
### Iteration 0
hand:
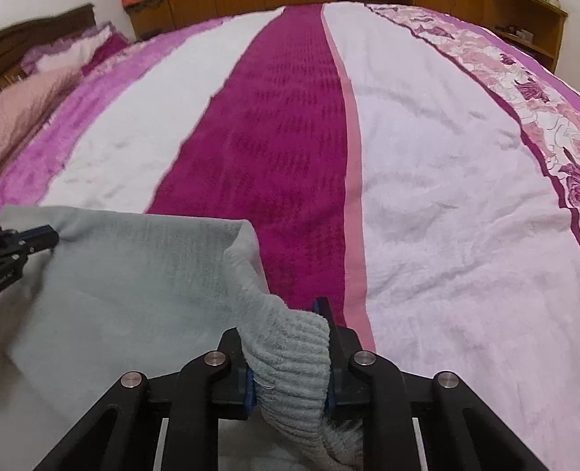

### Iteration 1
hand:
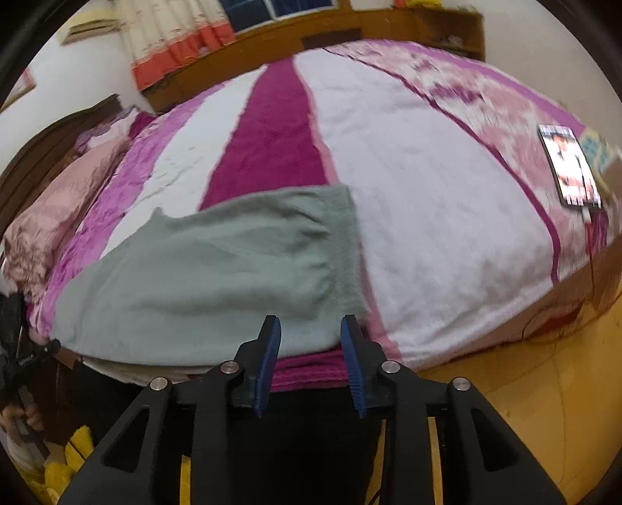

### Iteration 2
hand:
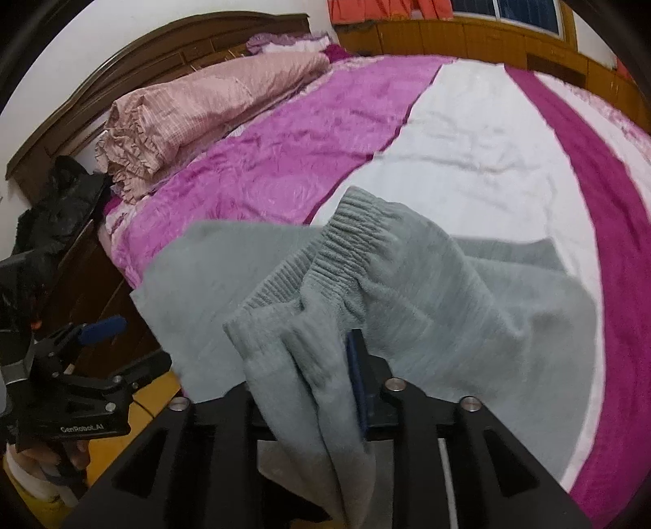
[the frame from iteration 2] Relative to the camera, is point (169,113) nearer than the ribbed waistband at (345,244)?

No.

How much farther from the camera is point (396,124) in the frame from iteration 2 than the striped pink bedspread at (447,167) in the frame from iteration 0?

0.166 m.

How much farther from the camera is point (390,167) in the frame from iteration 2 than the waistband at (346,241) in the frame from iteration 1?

0.091 m.

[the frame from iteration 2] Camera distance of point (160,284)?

~0.235 m.

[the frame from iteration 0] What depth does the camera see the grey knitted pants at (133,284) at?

~0.162 m.

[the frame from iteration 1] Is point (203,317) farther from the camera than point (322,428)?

Yes.

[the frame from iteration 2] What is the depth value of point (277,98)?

~0.652 m.

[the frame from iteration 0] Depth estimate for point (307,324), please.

~0.088 m.

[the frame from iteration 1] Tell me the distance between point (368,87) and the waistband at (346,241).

~0.403 m.

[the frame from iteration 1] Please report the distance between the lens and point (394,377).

~0.070 m.

